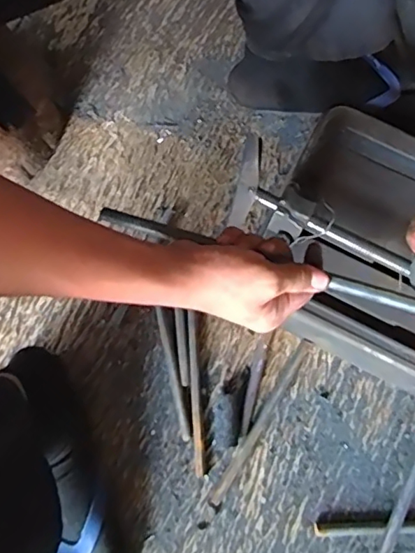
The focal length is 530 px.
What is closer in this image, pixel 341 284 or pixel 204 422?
pixel 341 284

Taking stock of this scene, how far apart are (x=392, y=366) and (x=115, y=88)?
18.80 inches

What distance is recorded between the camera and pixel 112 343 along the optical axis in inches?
24.13

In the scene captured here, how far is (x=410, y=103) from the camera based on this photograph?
0.629 meters

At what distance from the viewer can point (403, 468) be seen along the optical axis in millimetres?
595

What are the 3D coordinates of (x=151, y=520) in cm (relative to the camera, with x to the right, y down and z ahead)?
(-5.9, 25.5, 58.2)

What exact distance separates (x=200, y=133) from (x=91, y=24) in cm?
21.7

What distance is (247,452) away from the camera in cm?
59.5

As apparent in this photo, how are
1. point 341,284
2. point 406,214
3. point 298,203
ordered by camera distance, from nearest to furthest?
1. point 341,284
2. point 298,203
3. point 406,214

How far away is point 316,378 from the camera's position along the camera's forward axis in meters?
0.613

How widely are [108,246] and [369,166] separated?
1.229 ft

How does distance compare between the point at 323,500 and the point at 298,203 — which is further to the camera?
the point at 323,500

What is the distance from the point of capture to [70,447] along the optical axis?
51.1 cm

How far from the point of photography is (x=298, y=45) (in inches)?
20.17

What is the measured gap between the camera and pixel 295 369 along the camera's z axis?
61.3cm

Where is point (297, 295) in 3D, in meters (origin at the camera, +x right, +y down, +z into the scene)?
(0.069, 0.014, 0.402)

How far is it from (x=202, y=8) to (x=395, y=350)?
1.678 feet

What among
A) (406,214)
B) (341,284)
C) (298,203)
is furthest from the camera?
(406,214)

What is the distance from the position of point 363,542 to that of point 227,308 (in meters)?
0.366

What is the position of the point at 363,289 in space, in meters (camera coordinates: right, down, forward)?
(0.120, 0.009, 0.403)

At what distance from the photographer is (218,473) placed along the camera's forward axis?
591 millimetres

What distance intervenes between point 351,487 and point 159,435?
0.216 m

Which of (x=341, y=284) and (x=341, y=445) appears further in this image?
(x=341, y=445)
